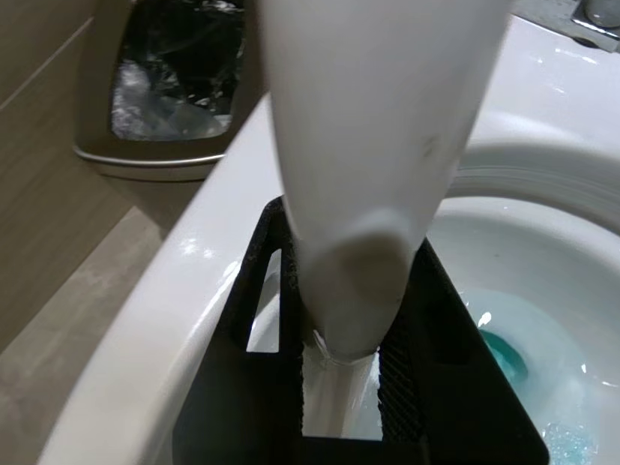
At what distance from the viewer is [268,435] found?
0.223ft

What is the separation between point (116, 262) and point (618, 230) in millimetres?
639

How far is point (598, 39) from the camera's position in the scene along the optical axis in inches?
9.80

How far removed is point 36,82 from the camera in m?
0.482

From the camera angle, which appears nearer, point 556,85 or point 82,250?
point 556,85

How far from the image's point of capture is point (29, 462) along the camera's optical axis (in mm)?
622

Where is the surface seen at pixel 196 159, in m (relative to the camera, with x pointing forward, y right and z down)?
(0.403, -0.096, -0.062)

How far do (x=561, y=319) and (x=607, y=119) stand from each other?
6.08 inches

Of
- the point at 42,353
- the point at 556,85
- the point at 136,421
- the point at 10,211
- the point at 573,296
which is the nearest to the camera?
the point at 136,421

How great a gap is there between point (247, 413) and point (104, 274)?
0.703 m

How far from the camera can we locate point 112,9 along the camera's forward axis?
0.458 metres

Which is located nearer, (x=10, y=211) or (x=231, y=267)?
(x=231, y=267)

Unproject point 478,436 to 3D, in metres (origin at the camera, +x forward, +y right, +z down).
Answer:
(0.069, 0.024, 0.029)

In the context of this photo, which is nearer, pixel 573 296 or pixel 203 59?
pixel 573 296

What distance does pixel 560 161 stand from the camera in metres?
0.251

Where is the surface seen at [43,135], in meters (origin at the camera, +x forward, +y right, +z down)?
(0.525, -0.299, -0.109)

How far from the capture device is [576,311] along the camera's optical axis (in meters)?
0.328

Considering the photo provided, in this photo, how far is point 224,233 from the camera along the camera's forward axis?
0.243m

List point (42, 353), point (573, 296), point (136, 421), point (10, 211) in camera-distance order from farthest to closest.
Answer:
point (42, 353) → point (10, 211) → point (573, 296) → point (136, 421)

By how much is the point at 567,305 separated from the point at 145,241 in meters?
0.578

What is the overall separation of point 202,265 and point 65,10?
1.237 feet

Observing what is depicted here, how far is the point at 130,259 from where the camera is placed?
71.2 cm

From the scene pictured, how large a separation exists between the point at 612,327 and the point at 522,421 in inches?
11.47
